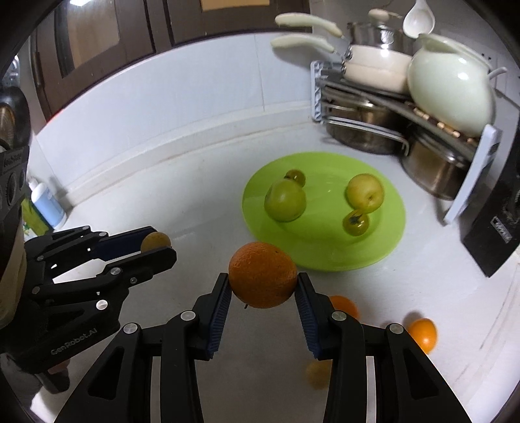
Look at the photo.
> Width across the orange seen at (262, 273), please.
approximately 38 millimeters
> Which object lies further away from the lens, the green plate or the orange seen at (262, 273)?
the green plate
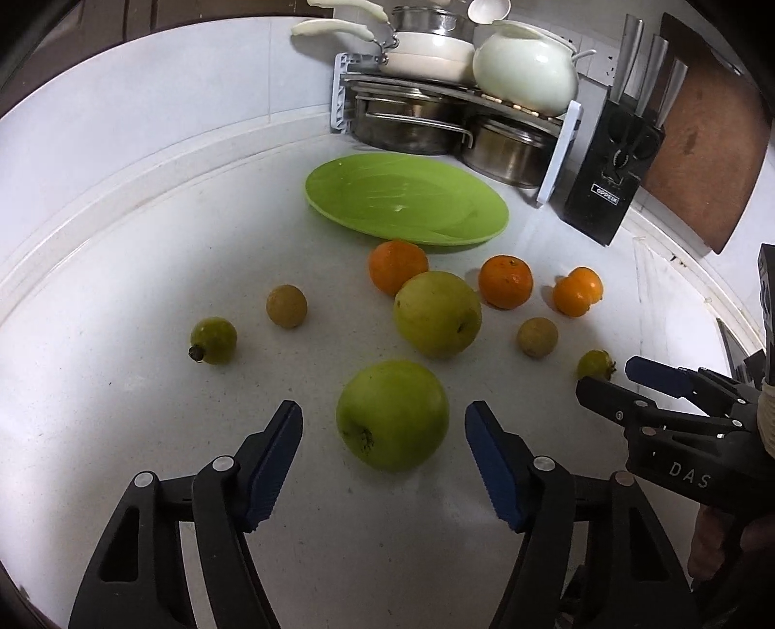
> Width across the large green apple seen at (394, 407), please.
approximately 48 millimeters
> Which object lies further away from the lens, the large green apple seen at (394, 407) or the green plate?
the green plate
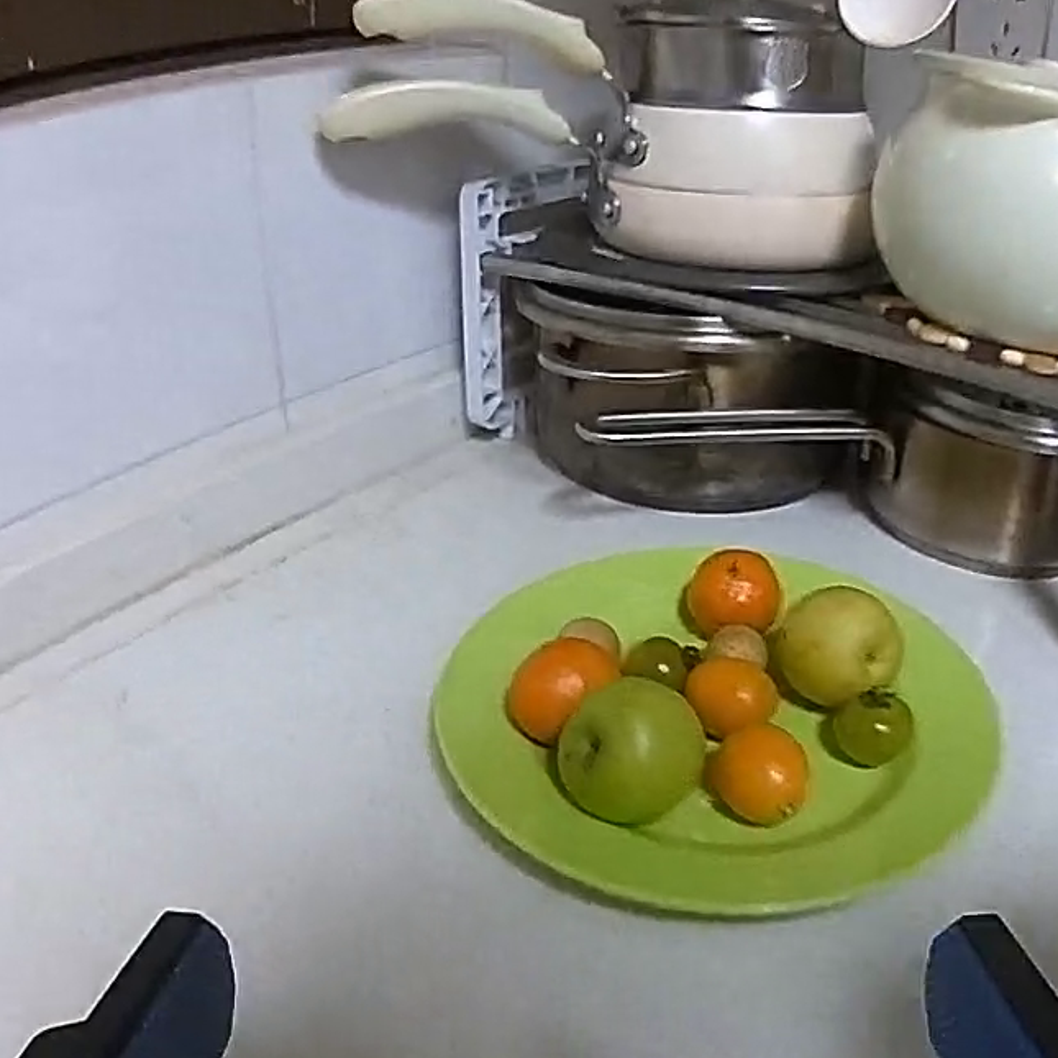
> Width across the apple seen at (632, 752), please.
approximately 50 millimeters
